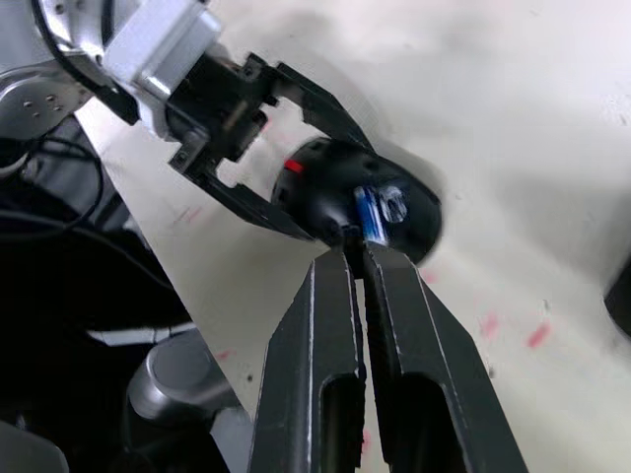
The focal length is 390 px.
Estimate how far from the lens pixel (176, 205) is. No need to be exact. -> 30 cm
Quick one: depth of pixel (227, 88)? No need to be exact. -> 20 cm
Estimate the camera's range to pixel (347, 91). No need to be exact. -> 26 cm
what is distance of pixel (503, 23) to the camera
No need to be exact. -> 23 cm
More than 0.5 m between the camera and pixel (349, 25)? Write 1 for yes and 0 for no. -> 0
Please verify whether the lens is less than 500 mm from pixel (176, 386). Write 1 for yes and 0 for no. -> 1
